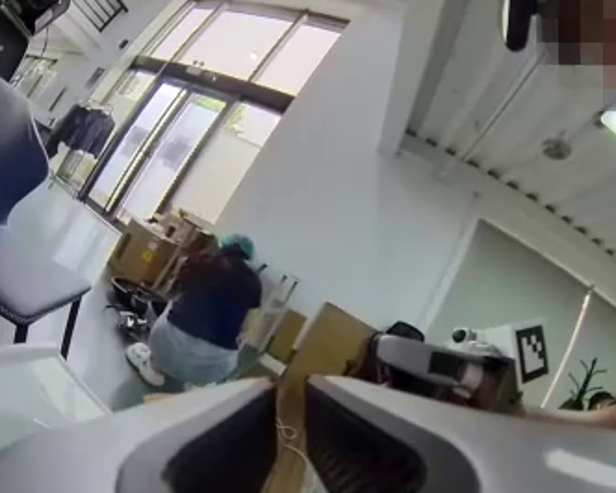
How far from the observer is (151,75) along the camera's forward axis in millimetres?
3873

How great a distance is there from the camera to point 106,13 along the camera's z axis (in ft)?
12.106

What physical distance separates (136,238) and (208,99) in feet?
8.356

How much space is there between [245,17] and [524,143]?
457.8 cm

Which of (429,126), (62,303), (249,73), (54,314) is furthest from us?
(249,73)

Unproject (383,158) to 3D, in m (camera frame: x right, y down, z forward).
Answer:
(0.803, -0.930, 2.872)

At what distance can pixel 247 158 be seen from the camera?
3.318 meters

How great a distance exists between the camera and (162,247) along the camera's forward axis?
2.153 meters

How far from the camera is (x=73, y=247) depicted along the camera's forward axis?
2132 mm

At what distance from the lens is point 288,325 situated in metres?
2.577

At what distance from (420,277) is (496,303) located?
904mm

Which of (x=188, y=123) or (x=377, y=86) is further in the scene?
(x=188, y=123)

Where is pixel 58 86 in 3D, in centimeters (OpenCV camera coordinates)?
(-466.3, -307.6, 369.7)

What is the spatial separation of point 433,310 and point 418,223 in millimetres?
857

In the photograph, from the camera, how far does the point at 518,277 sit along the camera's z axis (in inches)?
103.44

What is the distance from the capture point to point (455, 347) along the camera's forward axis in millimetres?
283

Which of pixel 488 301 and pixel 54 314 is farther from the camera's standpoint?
pixel 488 301

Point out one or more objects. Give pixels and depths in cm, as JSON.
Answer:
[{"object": "crouching person", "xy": [206, 314], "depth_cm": 109.5}]
